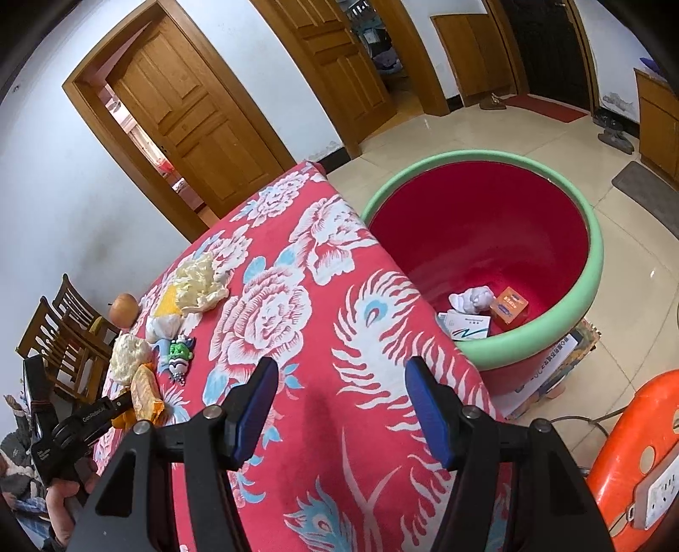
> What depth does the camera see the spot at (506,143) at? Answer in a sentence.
Looking through the camera, the spot at (506,143) is about 108.4 cm away.
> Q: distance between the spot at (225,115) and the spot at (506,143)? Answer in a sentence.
Measured point to point, the spot at (225,115) and the spot at (506,143) are 185.7 cm apart.
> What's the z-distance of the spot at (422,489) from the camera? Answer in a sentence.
The spot at (422,489) has a depth from the camera of 8.8 cm.
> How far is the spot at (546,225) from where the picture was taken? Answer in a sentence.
In camera coordinates, the spot at (546,225) has a depth of 21.1 cm.
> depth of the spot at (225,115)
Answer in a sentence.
The estimated depth of the spot at (225,115) from the camera is 140.3 cm.
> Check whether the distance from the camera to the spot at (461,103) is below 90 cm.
No.
